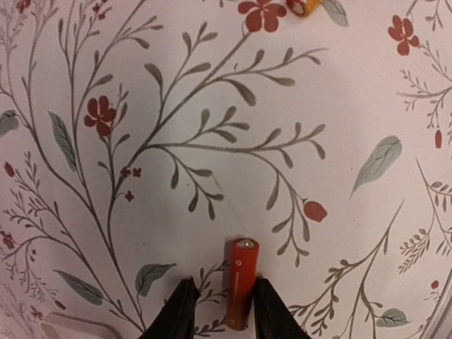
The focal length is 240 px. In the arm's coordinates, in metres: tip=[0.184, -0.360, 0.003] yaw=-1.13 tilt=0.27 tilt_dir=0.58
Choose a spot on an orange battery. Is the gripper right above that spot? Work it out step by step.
Orange battery: pixel (245, 248)
Spot straight below the gripper: (224, 290)
Offset right in the image ≈ 0.008 m
Offset up in the image ≈ 0.023 m
Image right, in the arm's axes = (cos(yaw), sin(yaw)) = (cos(-1.13), sin(-1.13)) = (0.427, -0.904)
Image up, in the arm's axes = (-sin(yaw), cos(yaw)) = (0.904, 0.427)
Move = offset right × image right + offset up × image up = 0.008 × (0.427, -0.904) + 0.023 × (0.904, 0.427) = (0.024, 0.003) m
New position = tip + move = (0.184, -0.360) + (0.024, 0.003) = (0.208, -0.357) m
Length of the move = √(0.024² + 0.003²) = 0.024 m
Lined up (within 0.02 m)? 0.024 ≥ 0.02, so no
